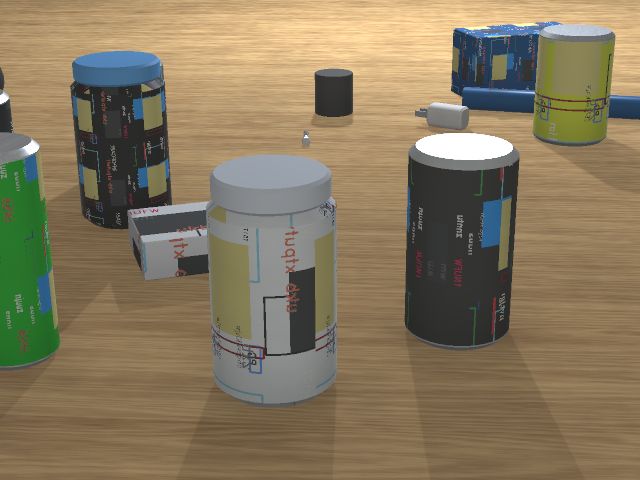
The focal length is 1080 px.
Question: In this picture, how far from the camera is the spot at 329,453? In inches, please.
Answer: Looks like 21.8 in.

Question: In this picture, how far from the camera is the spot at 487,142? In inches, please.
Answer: Looks like 25.6 in.

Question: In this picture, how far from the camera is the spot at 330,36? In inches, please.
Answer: Looks like 64.6 in.

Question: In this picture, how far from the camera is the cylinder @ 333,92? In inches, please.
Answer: Looks like 46.4 in.

